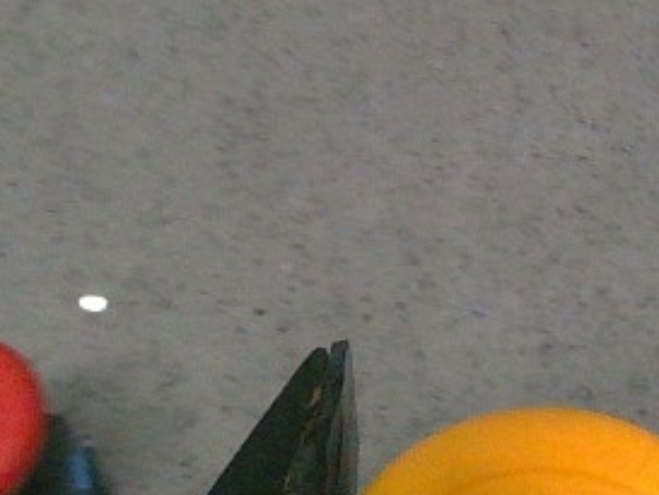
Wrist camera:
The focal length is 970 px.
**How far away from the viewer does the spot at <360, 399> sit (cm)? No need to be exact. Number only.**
27

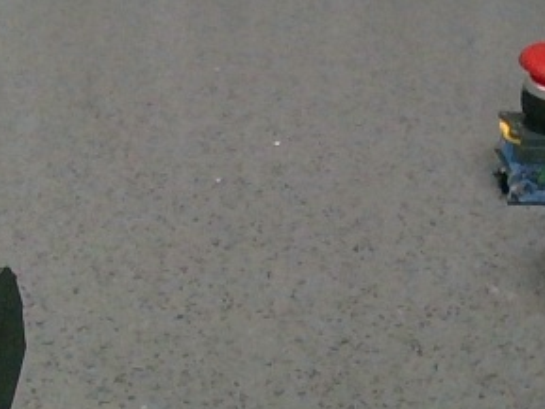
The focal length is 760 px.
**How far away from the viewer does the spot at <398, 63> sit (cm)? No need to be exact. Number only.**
52

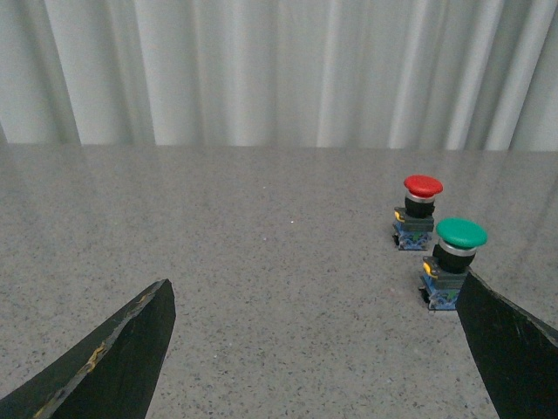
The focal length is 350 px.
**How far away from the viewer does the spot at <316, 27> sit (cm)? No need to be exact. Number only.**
59

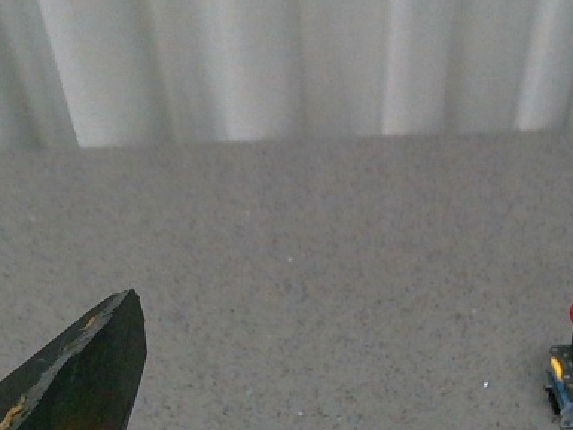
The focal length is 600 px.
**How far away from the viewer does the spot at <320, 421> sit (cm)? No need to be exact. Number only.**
35

